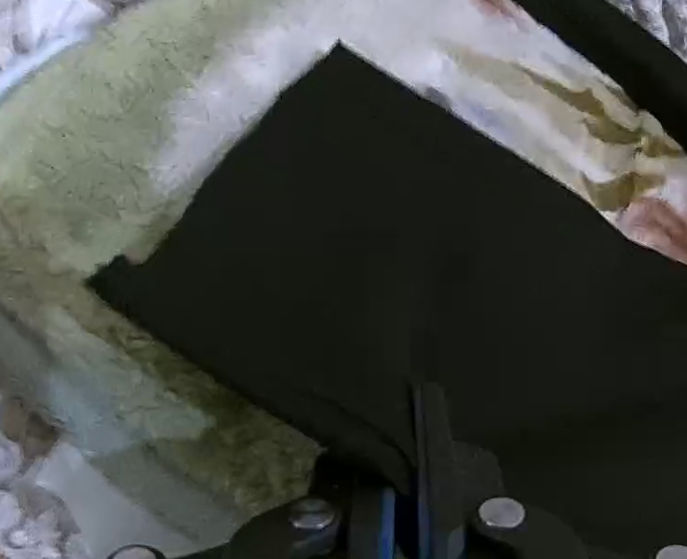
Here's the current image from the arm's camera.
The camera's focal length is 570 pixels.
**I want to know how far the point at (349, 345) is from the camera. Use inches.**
5.2

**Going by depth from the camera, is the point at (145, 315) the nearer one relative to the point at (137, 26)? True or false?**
True.

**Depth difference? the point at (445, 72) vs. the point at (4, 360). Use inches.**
4.6

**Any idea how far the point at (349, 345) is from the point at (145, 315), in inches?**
1.8

